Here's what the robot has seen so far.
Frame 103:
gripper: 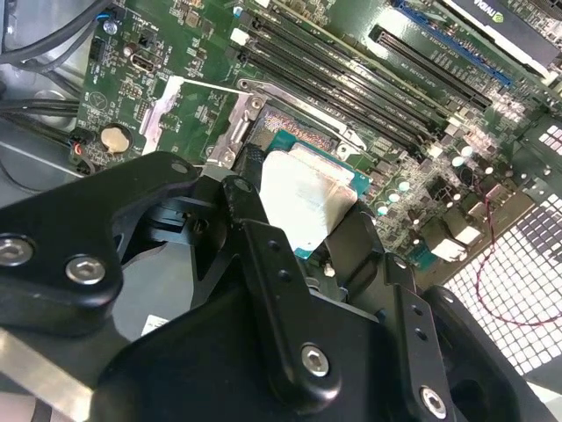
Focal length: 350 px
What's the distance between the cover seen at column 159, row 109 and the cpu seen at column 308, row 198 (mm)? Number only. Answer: 106
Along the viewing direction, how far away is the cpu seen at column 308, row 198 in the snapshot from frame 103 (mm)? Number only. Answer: 144
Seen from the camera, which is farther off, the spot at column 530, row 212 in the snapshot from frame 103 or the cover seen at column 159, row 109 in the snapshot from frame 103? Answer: spot at column 530, row 212 in the snapshot from frame 103
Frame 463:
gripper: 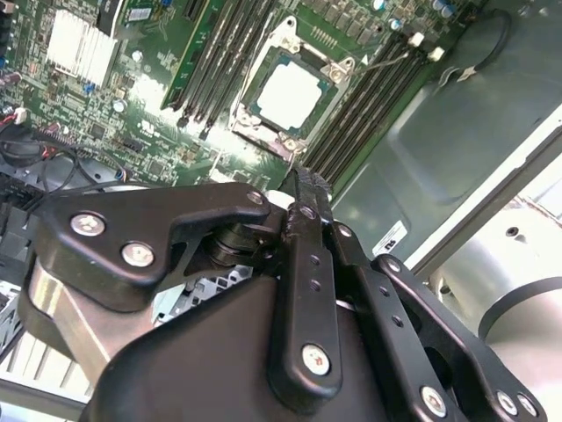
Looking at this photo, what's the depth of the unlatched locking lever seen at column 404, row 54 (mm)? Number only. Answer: 274
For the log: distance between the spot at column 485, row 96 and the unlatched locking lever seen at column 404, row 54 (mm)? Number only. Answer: 81
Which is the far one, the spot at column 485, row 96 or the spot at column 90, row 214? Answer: spot at column 485, row 96
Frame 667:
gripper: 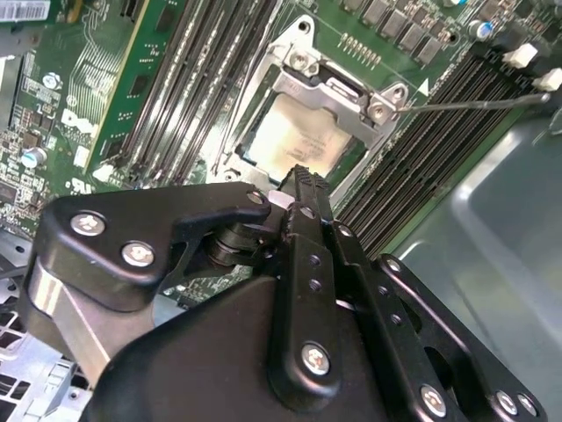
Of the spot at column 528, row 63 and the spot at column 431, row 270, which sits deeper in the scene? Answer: spot at column 431, row 270
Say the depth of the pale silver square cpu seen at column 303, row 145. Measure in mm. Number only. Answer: 178
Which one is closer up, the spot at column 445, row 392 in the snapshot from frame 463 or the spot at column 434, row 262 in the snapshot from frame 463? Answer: spot at column 445, row 392 in the snapshot from frame 463
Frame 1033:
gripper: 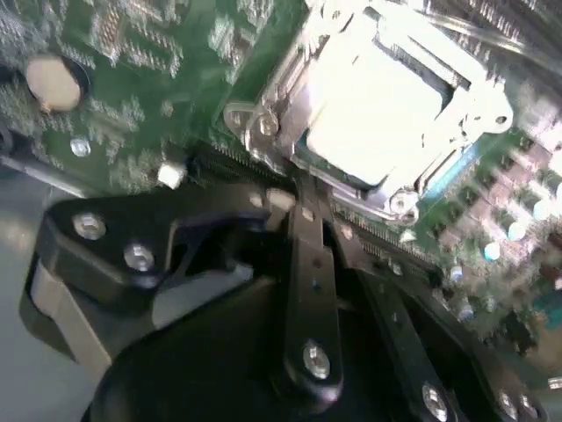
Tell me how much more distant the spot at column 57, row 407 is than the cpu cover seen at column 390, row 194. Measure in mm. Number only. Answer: 69
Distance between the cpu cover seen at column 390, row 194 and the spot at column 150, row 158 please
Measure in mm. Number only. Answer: 108
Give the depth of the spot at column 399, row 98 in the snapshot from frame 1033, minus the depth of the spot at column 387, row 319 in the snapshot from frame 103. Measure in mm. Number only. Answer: 40
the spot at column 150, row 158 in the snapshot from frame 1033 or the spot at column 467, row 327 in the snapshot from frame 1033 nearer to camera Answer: spot at column 150, row 158 in the snapshot from frame 1033
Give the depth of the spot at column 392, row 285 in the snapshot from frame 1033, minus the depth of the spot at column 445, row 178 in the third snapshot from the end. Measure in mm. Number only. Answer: -119
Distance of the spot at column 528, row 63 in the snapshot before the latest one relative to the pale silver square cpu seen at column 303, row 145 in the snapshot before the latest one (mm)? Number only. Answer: 104
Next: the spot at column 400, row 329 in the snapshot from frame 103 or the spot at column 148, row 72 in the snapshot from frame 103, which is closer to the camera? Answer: spot at column 400, row 329 in the snapshot from frame 103
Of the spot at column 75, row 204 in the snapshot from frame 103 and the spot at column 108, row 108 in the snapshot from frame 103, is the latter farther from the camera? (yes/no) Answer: yes
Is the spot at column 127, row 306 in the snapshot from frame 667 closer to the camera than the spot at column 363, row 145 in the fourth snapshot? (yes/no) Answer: yes
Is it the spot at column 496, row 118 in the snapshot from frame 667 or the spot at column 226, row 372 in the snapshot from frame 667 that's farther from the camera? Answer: spot at column 496, row 118 in the snapshot from frame 667
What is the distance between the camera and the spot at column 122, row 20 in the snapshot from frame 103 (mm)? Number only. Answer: 211
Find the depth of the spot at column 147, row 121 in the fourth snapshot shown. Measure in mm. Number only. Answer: 145
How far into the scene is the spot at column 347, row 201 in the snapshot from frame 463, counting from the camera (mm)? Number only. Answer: 322
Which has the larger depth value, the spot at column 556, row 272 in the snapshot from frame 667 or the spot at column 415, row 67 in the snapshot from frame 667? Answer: spot at column 415, row 67 in the snapshot from frame 667
